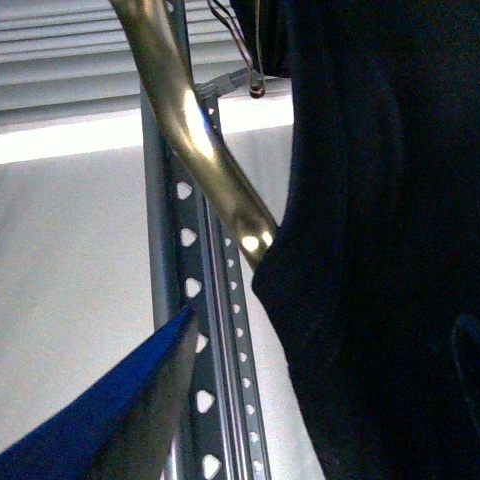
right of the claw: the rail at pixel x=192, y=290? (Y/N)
N

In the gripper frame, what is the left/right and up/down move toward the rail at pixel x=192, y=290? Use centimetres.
left: 10.3 cm, then down: 17.6 cm

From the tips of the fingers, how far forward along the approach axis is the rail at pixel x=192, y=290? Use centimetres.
25.1 cm

